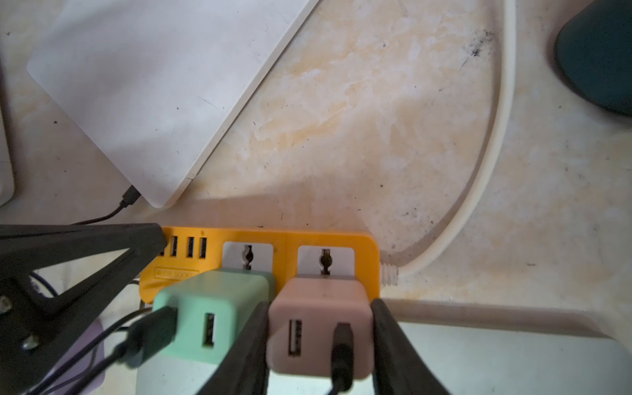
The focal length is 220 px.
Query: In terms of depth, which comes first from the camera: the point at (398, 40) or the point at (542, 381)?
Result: the point at (542, 381)
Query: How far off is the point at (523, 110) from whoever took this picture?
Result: approximately 14.8 cm
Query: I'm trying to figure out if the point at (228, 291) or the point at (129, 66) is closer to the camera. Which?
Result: the point at (228, 291)
